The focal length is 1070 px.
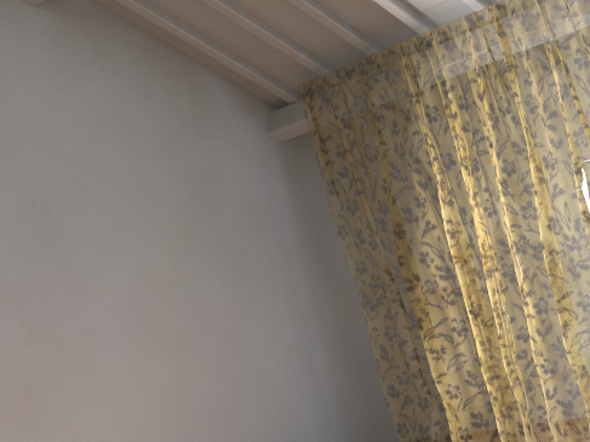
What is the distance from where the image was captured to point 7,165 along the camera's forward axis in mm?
6068

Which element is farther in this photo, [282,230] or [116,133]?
[282,230]

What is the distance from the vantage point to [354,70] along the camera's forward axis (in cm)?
1653

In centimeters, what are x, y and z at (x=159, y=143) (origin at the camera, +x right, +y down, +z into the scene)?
(-84, -49, 687)

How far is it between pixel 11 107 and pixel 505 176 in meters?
10.4

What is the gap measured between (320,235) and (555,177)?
7.78m

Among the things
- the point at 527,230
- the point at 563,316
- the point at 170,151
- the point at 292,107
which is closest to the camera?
the point at 170,151

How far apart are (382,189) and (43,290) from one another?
11.8 meters

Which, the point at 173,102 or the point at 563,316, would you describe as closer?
the point at 173,102

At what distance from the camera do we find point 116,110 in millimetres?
6690

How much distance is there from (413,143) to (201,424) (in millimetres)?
10836

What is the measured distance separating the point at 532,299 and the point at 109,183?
9844mm

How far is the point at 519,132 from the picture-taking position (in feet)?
50.4

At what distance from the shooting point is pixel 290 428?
7.12 metres

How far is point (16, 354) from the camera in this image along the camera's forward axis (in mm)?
5852

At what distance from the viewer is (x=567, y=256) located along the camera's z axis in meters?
14.7

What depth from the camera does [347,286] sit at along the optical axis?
25.7ft

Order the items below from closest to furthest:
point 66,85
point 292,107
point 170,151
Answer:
point 66,85
point 170,151
point 292,107

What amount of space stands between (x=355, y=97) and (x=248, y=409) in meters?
10.9

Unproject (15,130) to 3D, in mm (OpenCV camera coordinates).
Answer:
(-1534, -506, 6150)

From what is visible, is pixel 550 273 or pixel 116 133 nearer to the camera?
pixel 116 133

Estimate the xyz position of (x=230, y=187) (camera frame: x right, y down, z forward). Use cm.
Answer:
(-42, -23, 723)

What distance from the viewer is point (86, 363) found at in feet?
20.1
